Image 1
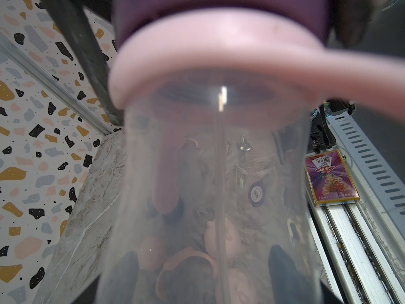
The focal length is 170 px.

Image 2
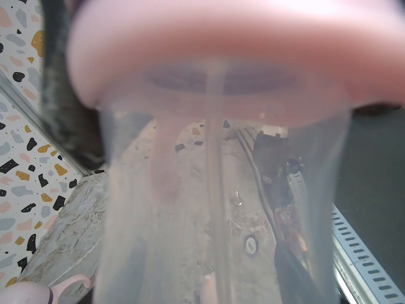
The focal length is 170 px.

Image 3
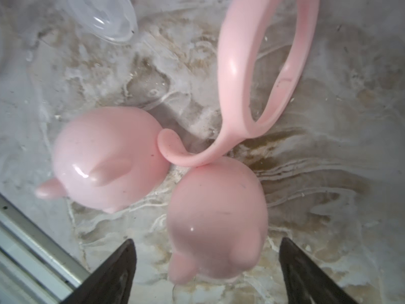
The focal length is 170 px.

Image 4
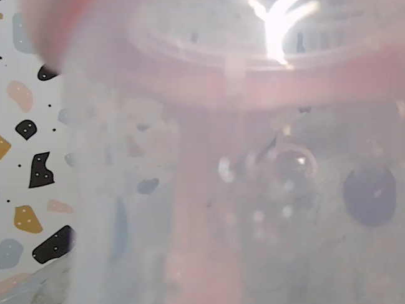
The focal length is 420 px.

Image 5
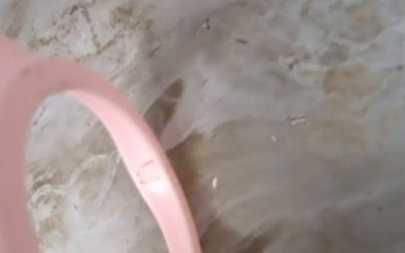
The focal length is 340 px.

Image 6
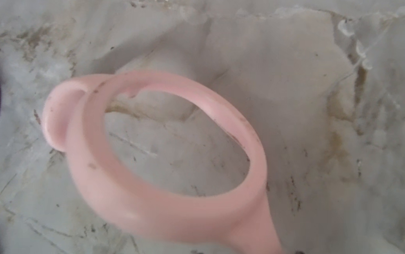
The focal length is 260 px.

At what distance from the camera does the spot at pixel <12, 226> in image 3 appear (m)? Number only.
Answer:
0.190
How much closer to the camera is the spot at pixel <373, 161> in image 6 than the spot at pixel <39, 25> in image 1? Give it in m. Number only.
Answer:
0.426
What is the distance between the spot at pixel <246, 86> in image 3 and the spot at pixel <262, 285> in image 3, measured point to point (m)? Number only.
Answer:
0.150
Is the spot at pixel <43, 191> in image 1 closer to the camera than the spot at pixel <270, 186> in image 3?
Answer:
No.
